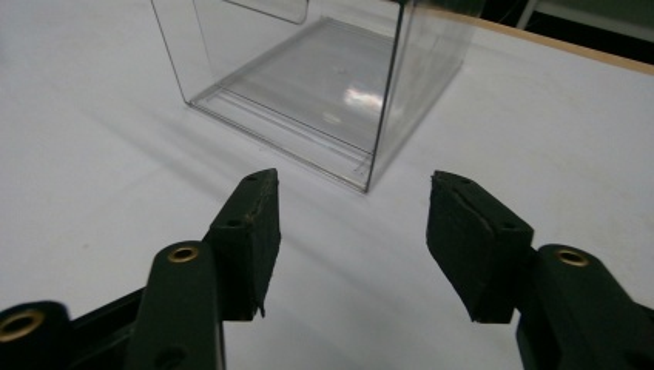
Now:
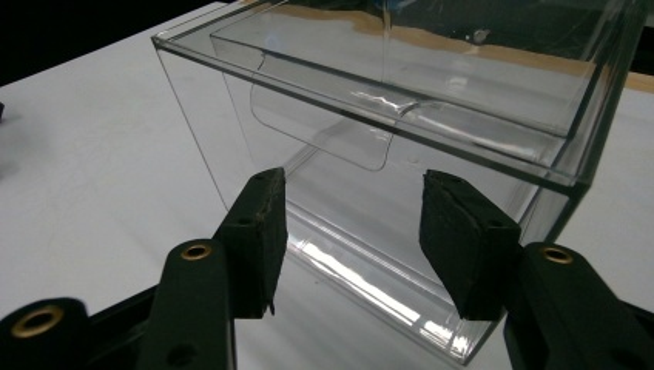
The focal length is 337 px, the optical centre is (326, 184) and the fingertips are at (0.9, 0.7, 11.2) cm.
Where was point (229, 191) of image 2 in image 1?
[188, 85]
